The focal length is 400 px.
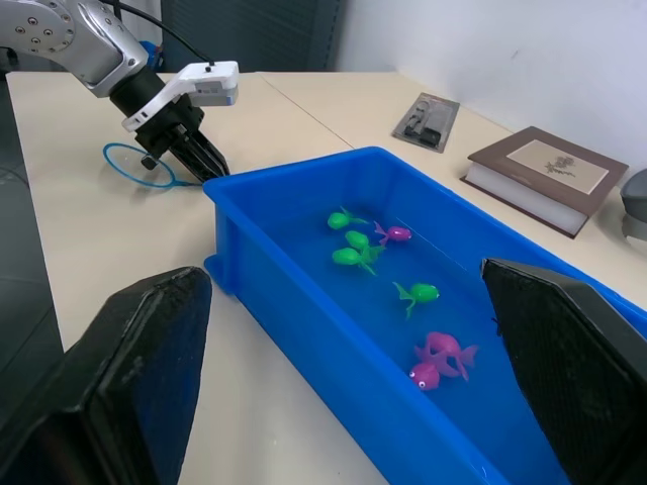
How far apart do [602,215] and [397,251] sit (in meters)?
0.359

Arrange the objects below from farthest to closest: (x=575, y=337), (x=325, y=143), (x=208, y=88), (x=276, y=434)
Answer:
(x=325, y=143)
(x=208, y=88)
(x=276, y=434)
(x=575, y=337)

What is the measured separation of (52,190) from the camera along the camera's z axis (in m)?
0.377

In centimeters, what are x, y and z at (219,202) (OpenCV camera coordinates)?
(-6.9, -2.4, 26.2)

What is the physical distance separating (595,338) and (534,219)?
508 millimetres

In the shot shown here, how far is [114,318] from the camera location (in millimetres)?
65

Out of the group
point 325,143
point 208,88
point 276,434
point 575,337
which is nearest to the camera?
point 575,337

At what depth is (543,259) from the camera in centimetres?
28.5

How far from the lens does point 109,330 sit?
0.063 meters

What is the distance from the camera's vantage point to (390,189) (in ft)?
1.259

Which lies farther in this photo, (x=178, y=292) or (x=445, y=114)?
(x=445, y=114)

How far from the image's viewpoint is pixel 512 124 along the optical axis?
0.765 metres

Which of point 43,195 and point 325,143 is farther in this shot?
point 325,143

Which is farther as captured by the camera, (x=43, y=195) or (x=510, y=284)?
(x=43, y=195)

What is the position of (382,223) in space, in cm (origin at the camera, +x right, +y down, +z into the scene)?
(5.9, -1.6, 39.9)

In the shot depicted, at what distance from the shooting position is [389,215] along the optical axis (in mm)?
396

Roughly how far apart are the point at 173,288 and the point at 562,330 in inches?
2.84

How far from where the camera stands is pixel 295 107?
648mm

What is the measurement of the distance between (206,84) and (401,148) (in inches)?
13.10

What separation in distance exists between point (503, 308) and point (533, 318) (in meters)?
0.012

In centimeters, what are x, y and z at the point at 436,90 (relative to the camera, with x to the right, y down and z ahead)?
(24.6, -32.7, 86.2)

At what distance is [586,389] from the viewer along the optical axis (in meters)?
0.062
